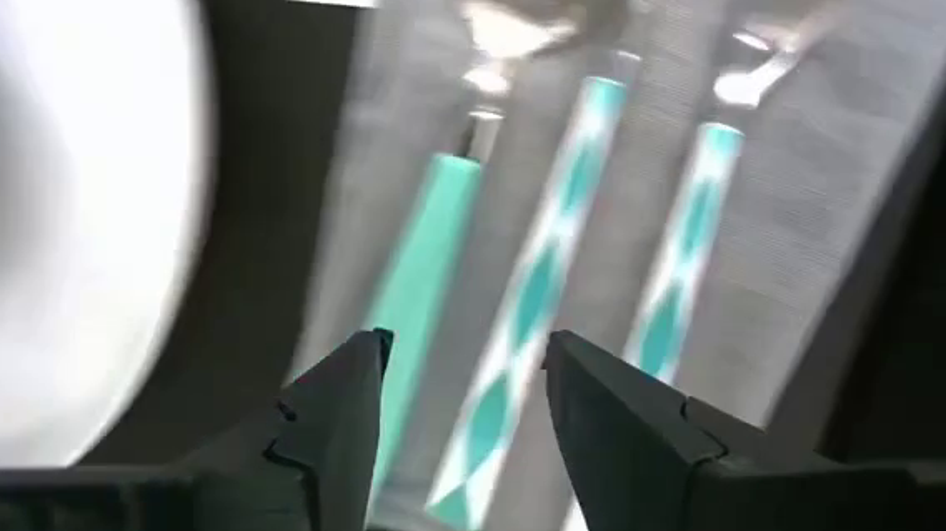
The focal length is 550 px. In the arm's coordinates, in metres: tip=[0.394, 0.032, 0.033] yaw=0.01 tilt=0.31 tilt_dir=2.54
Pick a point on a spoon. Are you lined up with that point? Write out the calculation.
Spoon: pixel (532, 10)
Spot straight below the gripper: (497, 317)
Offset right in the image ≈ 0.006 m
Offset up in the image ≈ 0.076 m
Image right, in the arm's axes = (cos(yaw), sin(yaw)) = (cos(0.01), sin(0.01)) = (1.000, 0.010)
Image up, in the arm's axes = (-sin(yaw), cos(yaw)) = (-0.010, 1.000)
Move = offset right * image right + offset up * image up = 0.006 * (1.000, 0.010) + 0.076 * (-0.010, 1.000) = (0.005, 0.076) m
Goal = tip + move = (0.394, 0.032) + (0.005, 0.076) = (0.399, 0.108) m
Distance to move = sqrt(0.005^2 + 0.076^2) = 0.076 m
Lined up (within 0.02 m)? 0.076 >= 0.02, so no
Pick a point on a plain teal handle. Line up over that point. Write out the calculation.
Plain teal handle: pixel (405, 310)
Spot straight below the gripper: (497, 317)
Offset right in the image ≈ -0.025 m
Offset up in the image ≈ 0.001 m
Image right, in the arm's axes = (cos(yaw), sin(yaw)) = (cos(0.01), sin(0.01)) = (1.000, 0.010)
Image up, in the arm's axes = (-sin(yaw), cos(yaw)) = (-0.010, 1.000)
Move = offset right * image right + offset up * image up = -0.025 * (1.000, 0.010) + 0.001 * (-0.010, 1.000) = (-0.025, 0.001) m
Goal = tip + move = (0.394, 0.032) + (-0.025, 0.001) = (0.369, 0.033) m
Distance to move = sqrt((-0.025)^2 + 0.001^2) = 0.025 m
Lined up already (within 0.02 m)? 0.025 >= 0.02, so no
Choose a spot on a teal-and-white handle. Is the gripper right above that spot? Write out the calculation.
Teal-and-white handle: pixel (480, 441)
Spot straight below the gripper: (497, 317)
Offset right in the image ≈ -0.003 m
Offset up in the image ≈ -0.035 m
Image right, in the arm's axes = (cos(yaw), sin(yaw)) = (cos(0.01), sin(0.01)) = (1.000, 0.010)
Image up, in the arm's axes = (-sin(yaw), cos(yaw)) = (-0.010, 1.000)
Move = offset right * image right + offset up * image up = -0.003 * (1.000, 0.010) + (-0.035) * (-0.010, 1.000) = (-0.003, -0.035) m
Goal = tip + move = (0.394, 0.032) + (-0.003, -0.035) = (0.391, -0.003) m
Distance to move = sqrt((-0.003)^2 + (-0.035)^2) = 0.035 m
Lined up (within 0.02 m)? 0.035 >= 0.02, so no
